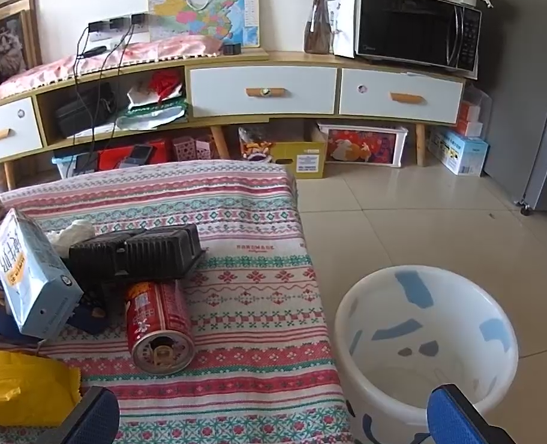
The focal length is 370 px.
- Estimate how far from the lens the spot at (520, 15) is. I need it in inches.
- Approx. 37.1 in
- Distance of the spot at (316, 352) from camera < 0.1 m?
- No
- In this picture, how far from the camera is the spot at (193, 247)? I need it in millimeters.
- Approx. 311 mm
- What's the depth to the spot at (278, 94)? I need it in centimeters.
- Approx. 114.2 cm
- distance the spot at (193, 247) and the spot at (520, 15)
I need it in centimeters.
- Approx. 137.4 cm
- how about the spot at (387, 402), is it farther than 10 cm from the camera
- Yes
